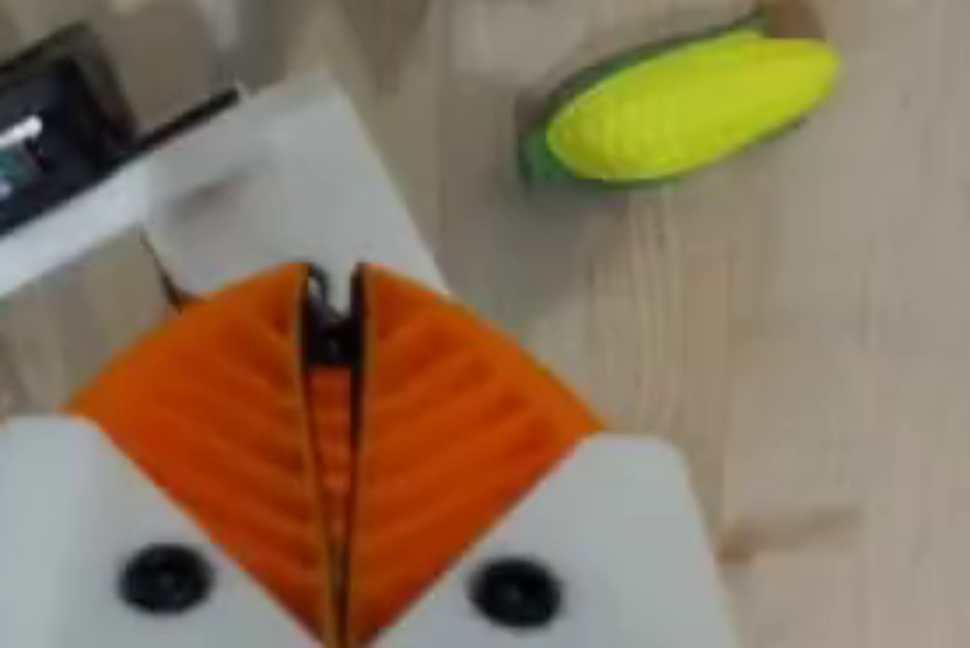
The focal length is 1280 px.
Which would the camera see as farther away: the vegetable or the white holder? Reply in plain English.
That's the vegetable.

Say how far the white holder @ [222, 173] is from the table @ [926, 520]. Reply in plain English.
Close to 12.6 in.

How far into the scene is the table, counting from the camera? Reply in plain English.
About 16.4 in.

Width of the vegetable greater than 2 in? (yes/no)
No.

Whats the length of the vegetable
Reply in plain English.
I'd guess 3.6 in.

